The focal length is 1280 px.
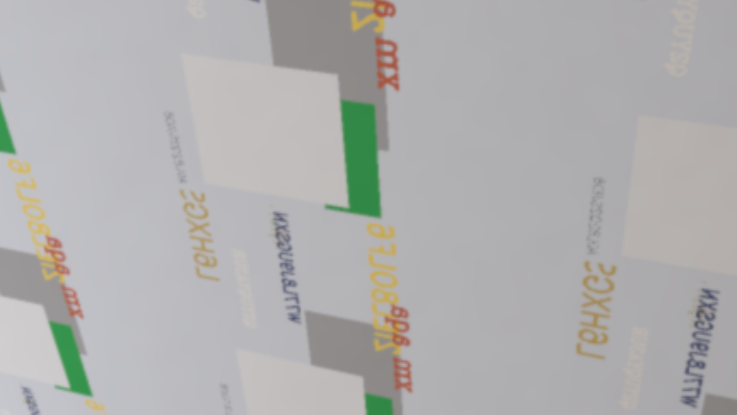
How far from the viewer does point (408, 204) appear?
10.26 inches

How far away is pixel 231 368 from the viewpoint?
12.48 inches

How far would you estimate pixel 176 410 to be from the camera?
0.338 metres

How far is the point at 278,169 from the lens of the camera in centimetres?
26.6
